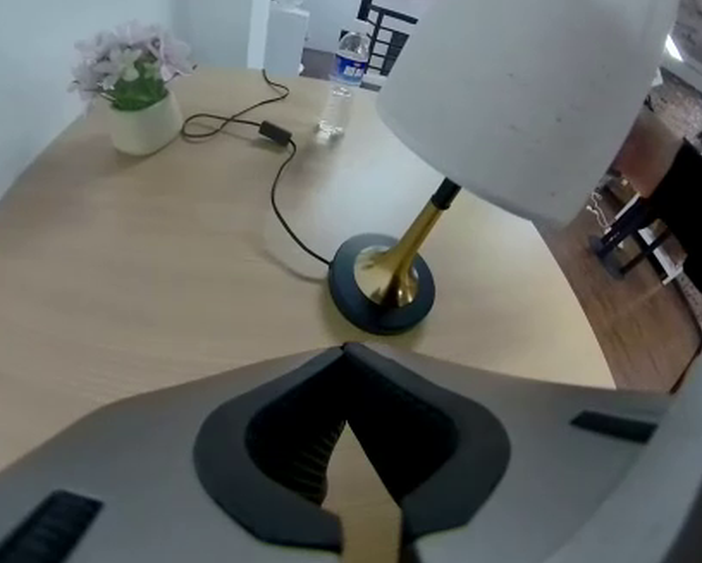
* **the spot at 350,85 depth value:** 39.0 cm
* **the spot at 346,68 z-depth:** 35.8 cm
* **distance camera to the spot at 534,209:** 11.1 cm
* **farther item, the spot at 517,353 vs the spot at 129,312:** the spot at 517,353
